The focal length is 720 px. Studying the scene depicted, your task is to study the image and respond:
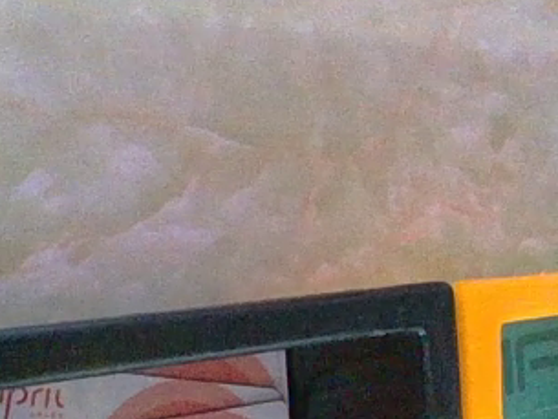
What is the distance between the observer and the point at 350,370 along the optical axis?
181 millimetres

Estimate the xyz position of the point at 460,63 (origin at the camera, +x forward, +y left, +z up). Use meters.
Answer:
(0.263, -0.065, 0.052)

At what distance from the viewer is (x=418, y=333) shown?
0.503ft

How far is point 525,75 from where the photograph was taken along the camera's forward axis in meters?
0.277

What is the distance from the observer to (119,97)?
20.9 centimetres

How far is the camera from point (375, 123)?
0.246 m

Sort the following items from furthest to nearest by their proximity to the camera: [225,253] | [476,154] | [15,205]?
[476,154] → [225,253] → [15,205]

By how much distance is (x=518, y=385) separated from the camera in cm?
24.9

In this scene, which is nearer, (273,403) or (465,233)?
(273,403)

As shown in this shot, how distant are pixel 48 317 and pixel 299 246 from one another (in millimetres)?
80

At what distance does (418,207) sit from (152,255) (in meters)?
0.095

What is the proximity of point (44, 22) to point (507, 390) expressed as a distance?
0.189 meters

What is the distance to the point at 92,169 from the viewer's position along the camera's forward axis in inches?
8.02

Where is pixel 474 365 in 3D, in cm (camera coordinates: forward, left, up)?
(15.7, -4.4, -3.5)

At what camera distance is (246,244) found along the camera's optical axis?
22.2 cm

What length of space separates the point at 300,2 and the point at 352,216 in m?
0.070

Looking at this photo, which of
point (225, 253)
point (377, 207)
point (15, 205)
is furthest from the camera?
point (377, 207)

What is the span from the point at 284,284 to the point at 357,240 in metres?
0.030

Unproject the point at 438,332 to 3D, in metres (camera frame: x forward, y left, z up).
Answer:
(0.155, -0.035, -0.027)

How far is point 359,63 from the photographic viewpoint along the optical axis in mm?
245

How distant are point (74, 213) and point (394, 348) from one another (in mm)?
97

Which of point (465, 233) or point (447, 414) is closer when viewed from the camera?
point (447, 414)
